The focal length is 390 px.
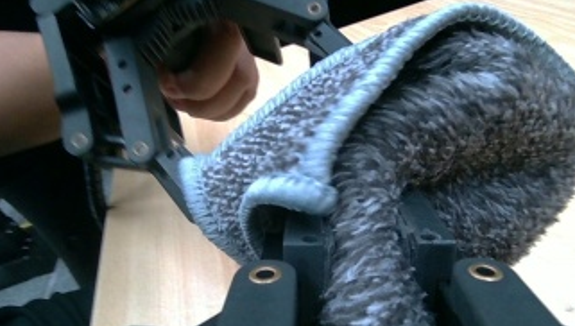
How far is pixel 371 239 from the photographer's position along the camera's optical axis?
78 mm

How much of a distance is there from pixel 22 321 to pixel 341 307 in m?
0.334

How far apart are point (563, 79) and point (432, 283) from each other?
6.3 centimetres

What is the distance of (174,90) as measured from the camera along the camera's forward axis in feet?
0.653

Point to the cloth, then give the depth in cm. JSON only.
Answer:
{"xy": [459, 147], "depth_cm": 9.2}

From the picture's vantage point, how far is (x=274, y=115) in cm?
9.4

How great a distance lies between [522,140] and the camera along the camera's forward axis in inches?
3.74

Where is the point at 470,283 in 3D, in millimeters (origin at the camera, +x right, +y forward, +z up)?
(32, 65, -21)

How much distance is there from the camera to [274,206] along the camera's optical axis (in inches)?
3.56

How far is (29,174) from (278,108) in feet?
1.285

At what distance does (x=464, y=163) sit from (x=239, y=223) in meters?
0.059

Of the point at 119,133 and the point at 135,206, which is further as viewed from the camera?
the point at 135,206

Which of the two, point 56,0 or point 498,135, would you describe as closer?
point 498,135

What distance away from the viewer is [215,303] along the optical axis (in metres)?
0.223

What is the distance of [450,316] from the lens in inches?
2.65

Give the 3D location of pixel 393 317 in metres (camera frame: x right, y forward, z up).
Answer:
(0.020, 0.069, -0.029)

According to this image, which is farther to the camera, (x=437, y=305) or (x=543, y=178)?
(x=543, y=178)

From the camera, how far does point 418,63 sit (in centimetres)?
9.2
